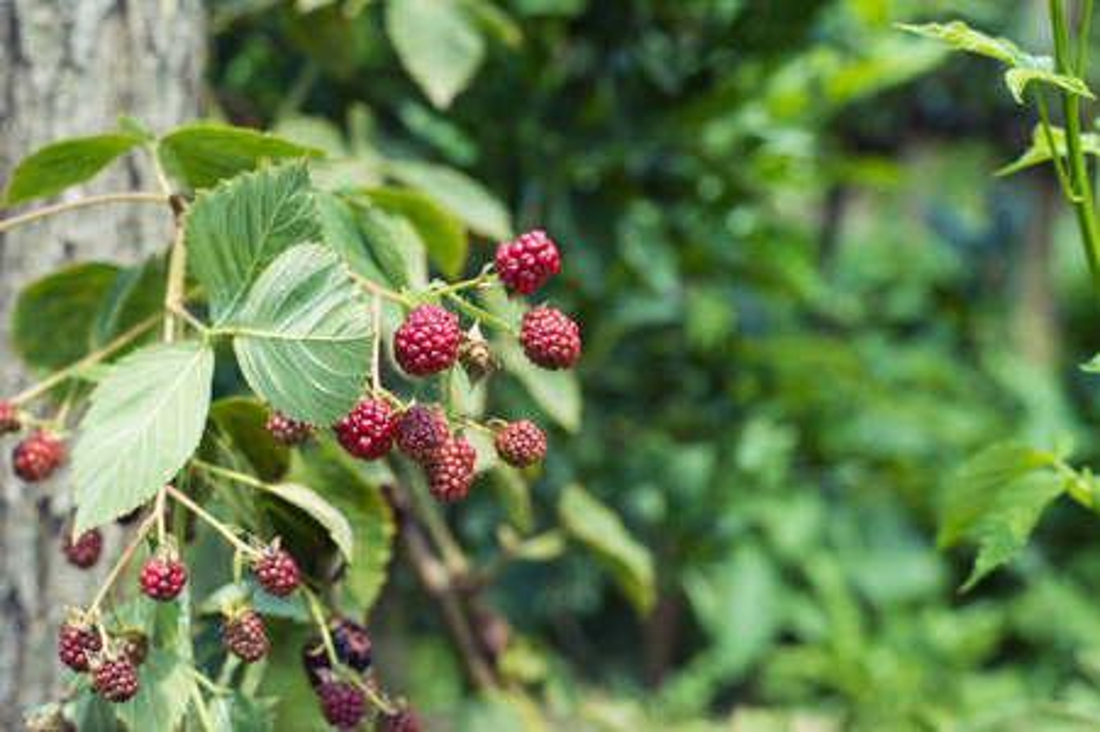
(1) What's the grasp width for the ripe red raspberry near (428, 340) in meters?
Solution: About 0.017 m
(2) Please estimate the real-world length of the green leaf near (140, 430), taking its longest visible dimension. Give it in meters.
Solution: About 0.066 m
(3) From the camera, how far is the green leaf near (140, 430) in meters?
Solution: About 0.492 m
